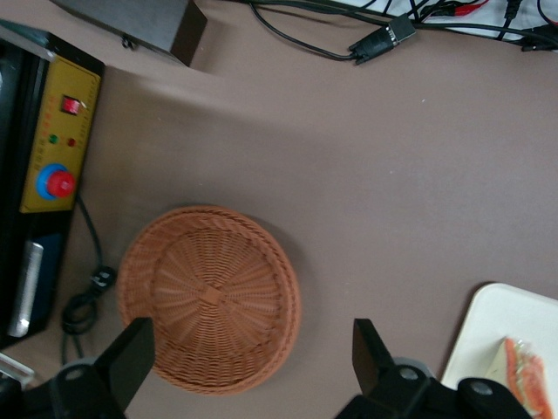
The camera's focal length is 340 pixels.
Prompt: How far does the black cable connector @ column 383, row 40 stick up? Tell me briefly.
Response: It's 1.9 centimeters tall.

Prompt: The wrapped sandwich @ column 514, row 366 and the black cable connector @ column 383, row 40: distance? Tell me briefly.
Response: About 48.6 centimeters, straight-line.

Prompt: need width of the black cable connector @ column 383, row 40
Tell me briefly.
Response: Maybe 3.4 centimeters.

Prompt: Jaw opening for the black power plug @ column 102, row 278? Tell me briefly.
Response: 3.6 centimeters or so.

